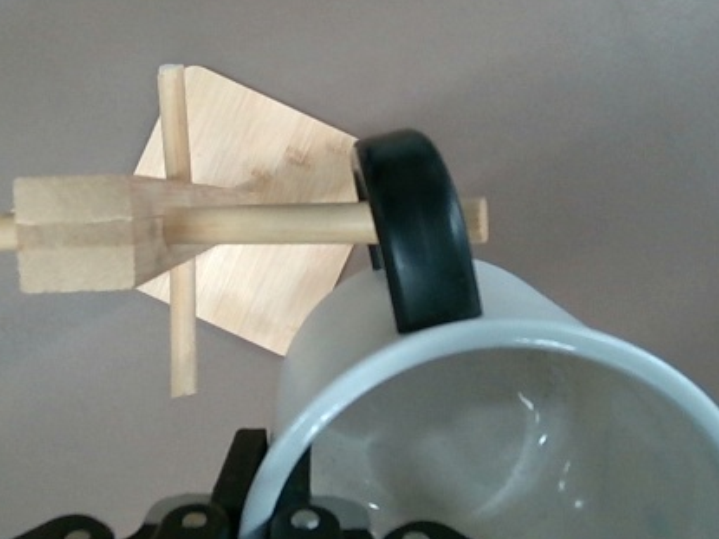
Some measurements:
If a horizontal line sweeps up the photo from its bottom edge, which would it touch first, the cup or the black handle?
The cup

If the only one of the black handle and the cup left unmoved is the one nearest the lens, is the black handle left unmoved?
Yes

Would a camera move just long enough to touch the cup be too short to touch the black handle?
No

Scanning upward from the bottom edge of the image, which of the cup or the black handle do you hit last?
The black handle

